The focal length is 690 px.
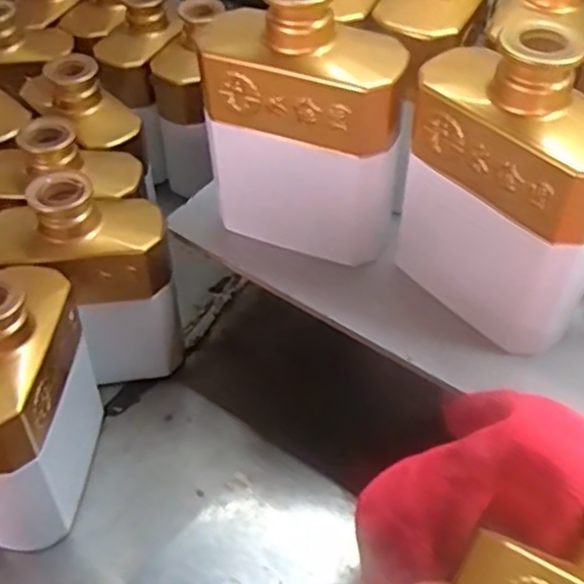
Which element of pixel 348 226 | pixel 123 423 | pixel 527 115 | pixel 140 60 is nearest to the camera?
pixel 527 115

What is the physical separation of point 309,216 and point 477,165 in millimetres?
120

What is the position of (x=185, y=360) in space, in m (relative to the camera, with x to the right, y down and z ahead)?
(-0.081, 0.052, 0.530)

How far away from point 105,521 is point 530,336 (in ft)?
0.930

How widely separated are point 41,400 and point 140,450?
0.412 feet

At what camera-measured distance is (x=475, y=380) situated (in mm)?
386

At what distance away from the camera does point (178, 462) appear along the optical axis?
18.47 inches

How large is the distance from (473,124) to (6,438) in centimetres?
28.0

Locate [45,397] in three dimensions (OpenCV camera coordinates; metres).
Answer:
(-0.130, 0.055, 0.369)

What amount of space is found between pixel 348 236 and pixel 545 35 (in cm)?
16.4

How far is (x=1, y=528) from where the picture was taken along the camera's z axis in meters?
0.424

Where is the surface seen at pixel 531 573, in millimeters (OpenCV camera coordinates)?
(98, 115, 285)

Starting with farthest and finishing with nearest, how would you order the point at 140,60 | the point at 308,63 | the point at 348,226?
1. the point at 140,60
2. the point at 348,226
3. the point at 308,63

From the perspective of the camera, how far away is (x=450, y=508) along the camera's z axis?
1.141 ft

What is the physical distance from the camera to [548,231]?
1.022ft

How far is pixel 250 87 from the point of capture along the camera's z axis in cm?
35.5

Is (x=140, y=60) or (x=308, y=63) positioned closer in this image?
(x=308, y=63)

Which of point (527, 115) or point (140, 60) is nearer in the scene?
point (527, 115)

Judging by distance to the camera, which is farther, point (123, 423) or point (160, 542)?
point (123, 423)

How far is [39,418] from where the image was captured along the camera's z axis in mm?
364

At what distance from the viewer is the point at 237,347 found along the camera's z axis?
54.4cm

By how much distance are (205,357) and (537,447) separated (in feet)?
0.924

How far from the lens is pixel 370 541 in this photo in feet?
1.214
